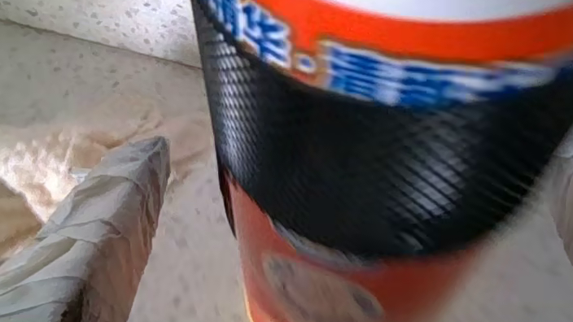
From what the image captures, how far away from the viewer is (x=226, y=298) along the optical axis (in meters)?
0.165

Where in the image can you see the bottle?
(391, 129)

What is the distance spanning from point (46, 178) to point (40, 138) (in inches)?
0.58

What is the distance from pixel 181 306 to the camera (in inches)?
6.43

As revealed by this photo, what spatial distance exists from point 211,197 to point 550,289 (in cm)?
11.7

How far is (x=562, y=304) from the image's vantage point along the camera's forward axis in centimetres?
16.2

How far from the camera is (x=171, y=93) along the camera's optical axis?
0.719 feet

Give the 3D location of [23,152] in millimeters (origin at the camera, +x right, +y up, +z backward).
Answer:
(-85, 3, -175)

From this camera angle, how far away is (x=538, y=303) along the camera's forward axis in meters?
0.163

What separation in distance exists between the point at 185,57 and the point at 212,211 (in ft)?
0.258

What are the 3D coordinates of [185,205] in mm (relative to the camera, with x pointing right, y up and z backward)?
(-35, -15, -186)

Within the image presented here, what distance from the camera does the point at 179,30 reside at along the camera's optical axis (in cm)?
22.4

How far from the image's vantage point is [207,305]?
164 mm

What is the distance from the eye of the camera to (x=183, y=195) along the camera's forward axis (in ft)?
0.619
